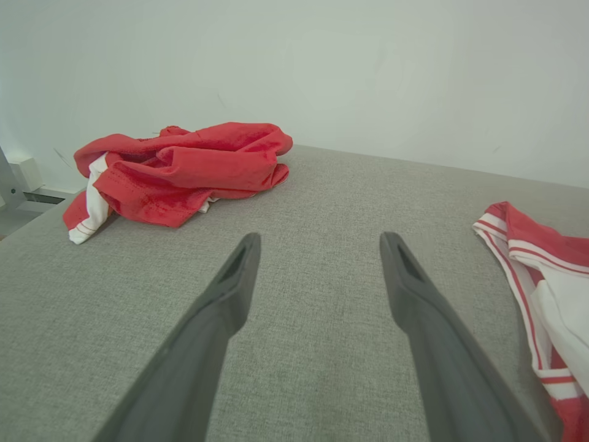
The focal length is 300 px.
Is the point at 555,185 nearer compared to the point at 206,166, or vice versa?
the point at 206,166

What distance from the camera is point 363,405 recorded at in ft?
0.539

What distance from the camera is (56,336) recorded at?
19.8cm

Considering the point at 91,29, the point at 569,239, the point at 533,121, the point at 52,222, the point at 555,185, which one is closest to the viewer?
the point at 569,239

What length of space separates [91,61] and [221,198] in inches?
22.95

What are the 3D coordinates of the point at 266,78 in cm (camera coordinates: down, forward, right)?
(-28.0, 60.2, -5.4)

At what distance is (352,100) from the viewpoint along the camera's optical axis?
0.588m

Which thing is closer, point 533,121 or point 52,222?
point 52,222

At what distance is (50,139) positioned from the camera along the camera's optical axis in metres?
0.766

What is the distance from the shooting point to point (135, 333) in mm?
199

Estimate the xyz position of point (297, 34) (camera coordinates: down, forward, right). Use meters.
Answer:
(-0.341, 0.553, 0.006)

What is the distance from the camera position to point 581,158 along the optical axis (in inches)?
21.59

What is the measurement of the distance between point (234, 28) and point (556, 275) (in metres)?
0.622

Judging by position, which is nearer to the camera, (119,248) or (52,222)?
(119,248)

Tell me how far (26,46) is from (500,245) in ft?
3.125

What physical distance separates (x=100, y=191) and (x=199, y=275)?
0.375 ft

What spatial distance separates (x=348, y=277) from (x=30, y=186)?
94.1 centimetres

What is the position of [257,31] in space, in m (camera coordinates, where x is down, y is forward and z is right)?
(-0.350, 0.564, -0.068)

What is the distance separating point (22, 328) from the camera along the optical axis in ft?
0.664

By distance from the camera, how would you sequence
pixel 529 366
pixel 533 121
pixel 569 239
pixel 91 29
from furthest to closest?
pixel 91 29, pixel 533 121, pixel 569 239, pixel 529 366

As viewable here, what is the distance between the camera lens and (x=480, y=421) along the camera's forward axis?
0.166 feet

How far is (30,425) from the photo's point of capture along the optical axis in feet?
0.523

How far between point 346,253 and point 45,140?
87.4cm
